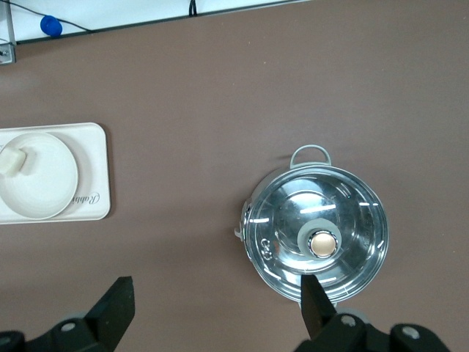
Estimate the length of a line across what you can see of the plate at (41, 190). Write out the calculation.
Actual size ≈ 19.8 cm
Opposite edges: (39, 133), (39, 218)
Size in the image = 218 - 133 = 85 px
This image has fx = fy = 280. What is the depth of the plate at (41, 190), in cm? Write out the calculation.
Depth = focal length × actual size / size in the image = 280 × 19.8 / 85 = 65.2 cm
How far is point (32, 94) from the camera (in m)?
0.65
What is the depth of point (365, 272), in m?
0.49
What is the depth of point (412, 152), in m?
0.59
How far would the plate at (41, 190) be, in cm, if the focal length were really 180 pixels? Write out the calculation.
Depth = focal length × actual size / size in the image = 180 × 19.8 / 85 = 41.9 cm
